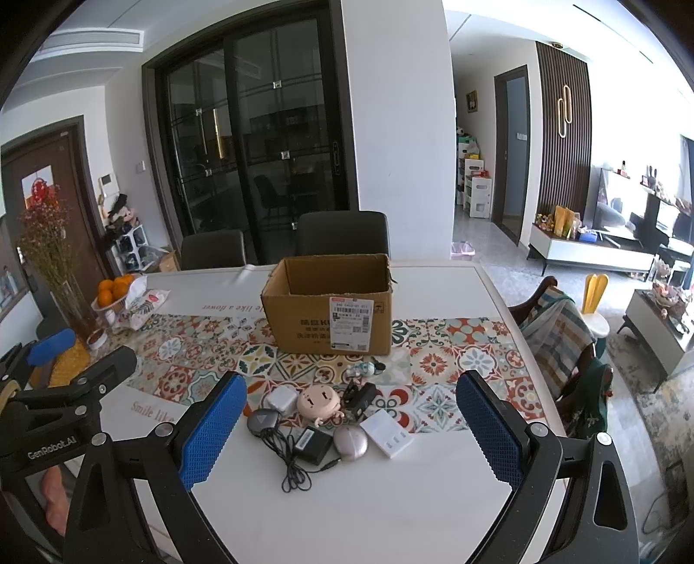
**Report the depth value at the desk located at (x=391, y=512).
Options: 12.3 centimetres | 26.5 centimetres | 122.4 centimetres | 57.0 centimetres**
26.5 centimetres

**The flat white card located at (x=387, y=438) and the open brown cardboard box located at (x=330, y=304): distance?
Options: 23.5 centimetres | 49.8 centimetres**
23.5 centimetres

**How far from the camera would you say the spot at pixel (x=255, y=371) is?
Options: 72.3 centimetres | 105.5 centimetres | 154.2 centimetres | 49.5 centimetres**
49.5 centimetres

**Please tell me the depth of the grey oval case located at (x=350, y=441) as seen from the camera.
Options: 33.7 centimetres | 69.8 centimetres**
33.7 centimetres

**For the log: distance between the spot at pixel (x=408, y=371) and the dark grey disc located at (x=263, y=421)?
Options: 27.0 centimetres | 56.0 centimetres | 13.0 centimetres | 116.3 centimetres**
27.0 centimetres

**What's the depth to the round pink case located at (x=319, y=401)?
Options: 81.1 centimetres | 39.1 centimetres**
39.1 centimetres

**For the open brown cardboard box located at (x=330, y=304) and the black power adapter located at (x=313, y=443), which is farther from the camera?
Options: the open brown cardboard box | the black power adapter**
the open brown cardboard box

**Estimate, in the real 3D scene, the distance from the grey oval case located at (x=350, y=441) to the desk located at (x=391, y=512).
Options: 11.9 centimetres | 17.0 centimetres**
11.9 centimetres

